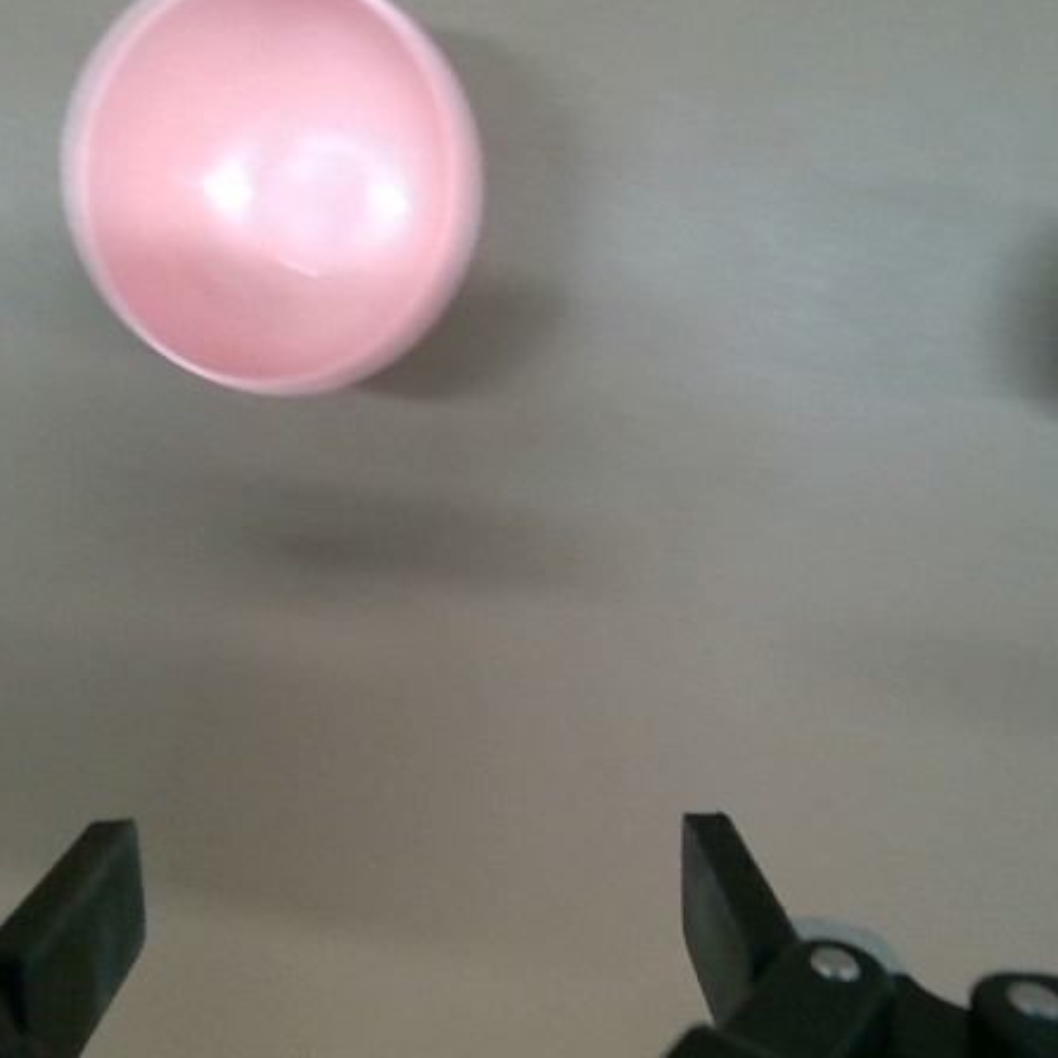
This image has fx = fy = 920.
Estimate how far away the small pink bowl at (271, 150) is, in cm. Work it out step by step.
Real size ≈ 14.0 cm
Edges: (65, 176), (480, 176)
Size in pixels = 480 - 65 = 415 px
Depth = focal length · real size / size in pixels = 920 · 14.0 / 415 = 31.0 cm
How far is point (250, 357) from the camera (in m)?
0.33
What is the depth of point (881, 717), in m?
0.36
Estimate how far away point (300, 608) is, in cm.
38.6
